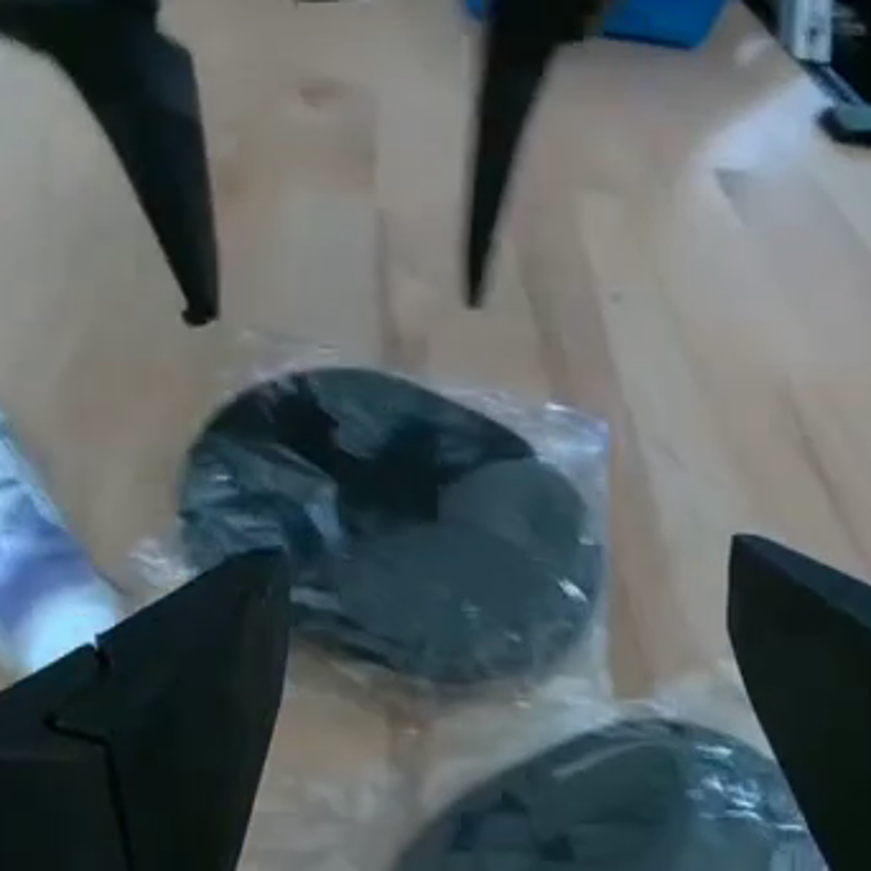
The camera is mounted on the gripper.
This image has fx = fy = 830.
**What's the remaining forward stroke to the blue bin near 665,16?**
38.1 cm

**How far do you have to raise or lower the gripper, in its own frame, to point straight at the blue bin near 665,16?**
10.8 cm up

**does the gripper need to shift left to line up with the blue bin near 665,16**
No

